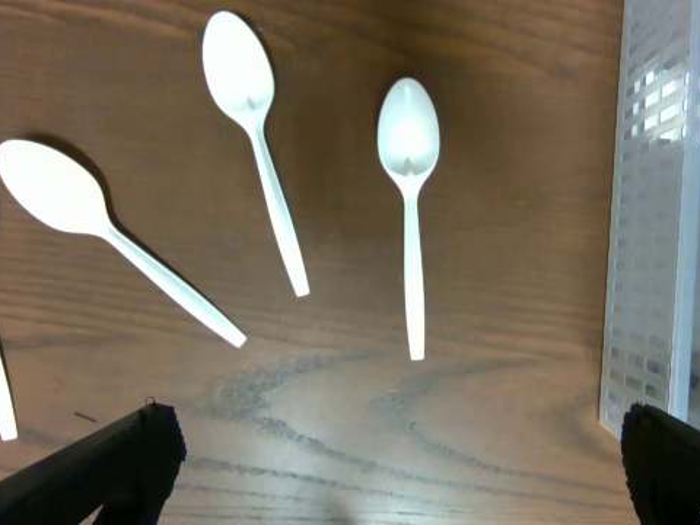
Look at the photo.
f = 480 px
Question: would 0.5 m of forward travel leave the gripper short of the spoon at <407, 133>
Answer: no

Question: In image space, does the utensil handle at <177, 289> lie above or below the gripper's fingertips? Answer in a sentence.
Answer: In the camera image, the utensil handle at <177, 289> is above the gripper's fingertips.

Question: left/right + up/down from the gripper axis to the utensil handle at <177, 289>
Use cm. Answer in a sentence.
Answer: To line the gripper up with the utensil handle at <177, 289> in its own frame, it should move 12.9 cm left and 6.5 cm down.

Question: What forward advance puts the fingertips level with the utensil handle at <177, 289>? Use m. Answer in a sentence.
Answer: Along the tool axis, the utensil handle at <177, 289> sits beyond the tool tip by 0.174 m.

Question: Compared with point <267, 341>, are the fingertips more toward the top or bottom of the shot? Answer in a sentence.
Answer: The fingertips are nearer the bottom of the shot than point <267, 341>.

